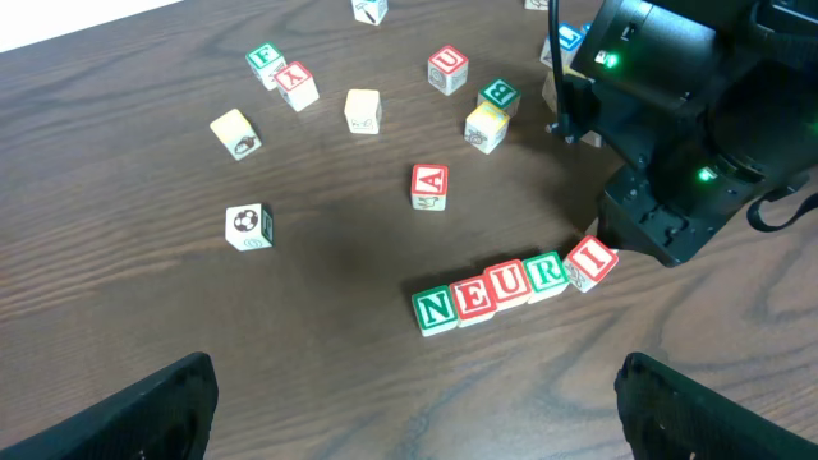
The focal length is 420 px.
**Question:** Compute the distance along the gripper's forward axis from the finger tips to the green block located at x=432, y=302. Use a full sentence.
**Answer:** The forward offset of the green block located at x=432, y=302 from the gripper's fingertips along the gripper's pointing direction is 192 mm.

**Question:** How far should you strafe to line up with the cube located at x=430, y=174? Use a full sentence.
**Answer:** The lateral offset of the cube located at x=430, y=174 from the gripper fingertips is 15 mm to the right.

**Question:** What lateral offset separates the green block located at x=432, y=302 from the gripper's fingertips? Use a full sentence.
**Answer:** Centering the tool tip on the green block located at x=432, y=302 calls for a sideways translation of 16 mm to the right.

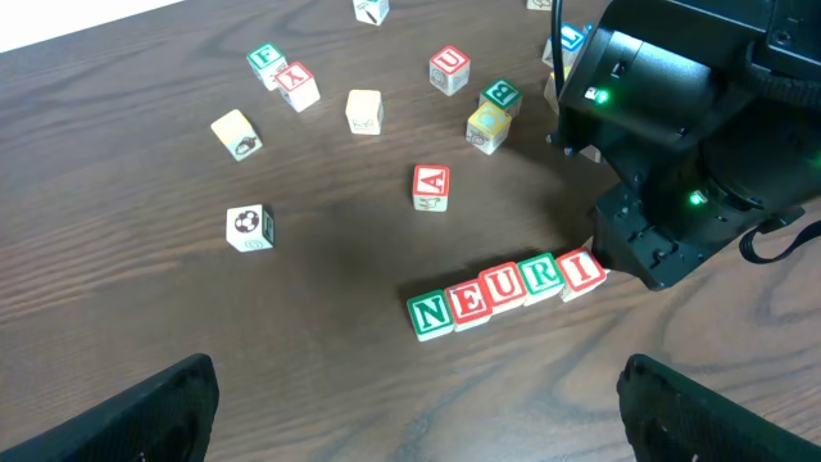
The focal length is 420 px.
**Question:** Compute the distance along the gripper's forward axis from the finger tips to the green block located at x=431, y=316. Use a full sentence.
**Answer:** The forward offset of the green block located at x=431, y=316 from the gripper's fingertips along the gripper's pointing direction is 184 mm.

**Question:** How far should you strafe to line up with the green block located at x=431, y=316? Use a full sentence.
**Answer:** The lateral offset of the green block located at x=431, y=316 from the gripper fingertips is 14 mm to the right.

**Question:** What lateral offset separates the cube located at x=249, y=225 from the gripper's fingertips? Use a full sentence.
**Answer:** Centering the tool tip on the cube located at x=249, y=225 calls for a sideways translation of 138 mm to the left.

